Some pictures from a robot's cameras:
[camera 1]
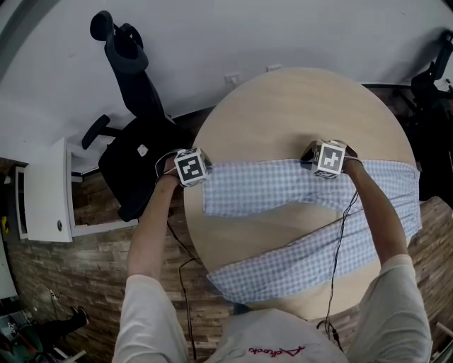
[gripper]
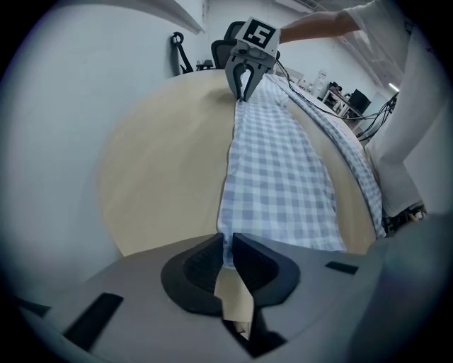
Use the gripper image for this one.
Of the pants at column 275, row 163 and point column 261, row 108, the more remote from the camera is point column 261, row 108.
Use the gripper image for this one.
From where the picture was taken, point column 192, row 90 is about 29.3 cm away.
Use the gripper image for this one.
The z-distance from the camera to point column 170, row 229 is 11.0 cm.
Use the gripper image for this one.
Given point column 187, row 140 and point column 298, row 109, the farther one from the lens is point column 298, row 109.
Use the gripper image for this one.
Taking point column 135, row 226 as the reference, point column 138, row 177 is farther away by 3.1 cm.
